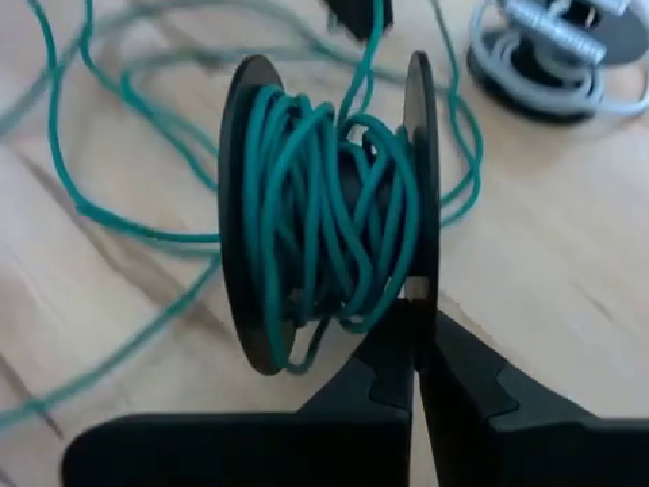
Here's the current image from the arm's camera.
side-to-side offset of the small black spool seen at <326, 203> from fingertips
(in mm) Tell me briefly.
21 mm to the left, roughly.
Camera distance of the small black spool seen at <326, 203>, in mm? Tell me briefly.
92 mm.
